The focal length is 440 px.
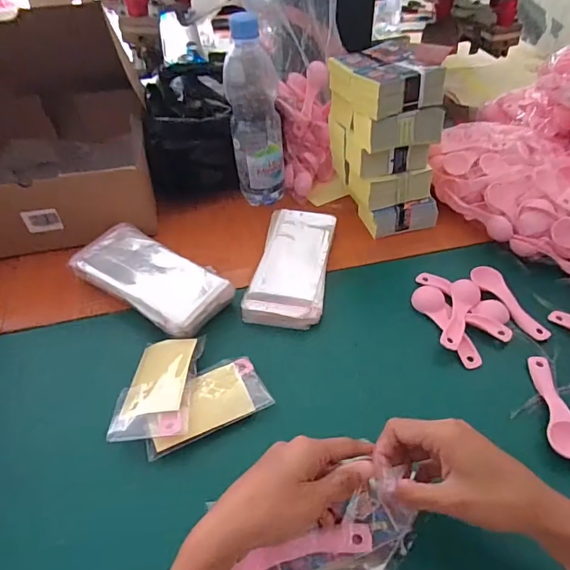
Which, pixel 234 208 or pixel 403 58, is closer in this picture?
pixel 403 58

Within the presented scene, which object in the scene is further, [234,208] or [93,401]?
[234,208]

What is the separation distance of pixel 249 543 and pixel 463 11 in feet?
3.713

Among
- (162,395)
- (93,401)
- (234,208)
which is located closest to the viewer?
(162,395)

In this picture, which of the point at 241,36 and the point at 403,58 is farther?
the point at 403,58

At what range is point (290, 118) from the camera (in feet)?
2.138

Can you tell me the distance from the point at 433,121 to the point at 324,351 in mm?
302

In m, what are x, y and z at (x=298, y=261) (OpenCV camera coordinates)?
(0.016, -0.029, 0.543)

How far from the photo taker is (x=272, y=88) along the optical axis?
0.552 meters

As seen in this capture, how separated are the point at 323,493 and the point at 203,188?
0.508m

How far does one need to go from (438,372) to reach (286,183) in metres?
0.354

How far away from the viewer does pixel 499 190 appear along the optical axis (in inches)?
22.45

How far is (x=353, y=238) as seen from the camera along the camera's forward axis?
598 mm

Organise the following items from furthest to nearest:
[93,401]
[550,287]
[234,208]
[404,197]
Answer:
[234,208] > [404,197] > [550,287] > [93,401]

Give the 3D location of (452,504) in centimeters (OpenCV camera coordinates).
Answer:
(10.8, 14.1, 27.6)

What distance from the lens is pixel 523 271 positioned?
0.544 meters

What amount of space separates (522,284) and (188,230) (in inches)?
17.45

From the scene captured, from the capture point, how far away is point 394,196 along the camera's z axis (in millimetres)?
579

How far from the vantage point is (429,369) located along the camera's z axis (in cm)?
46.4

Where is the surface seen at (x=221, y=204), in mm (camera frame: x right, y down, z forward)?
(-93, -119, 667)

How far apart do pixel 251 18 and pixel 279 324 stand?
338mm

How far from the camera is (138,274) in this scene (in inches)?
20.04

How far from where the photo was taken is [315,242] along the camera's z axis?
56.2 cm
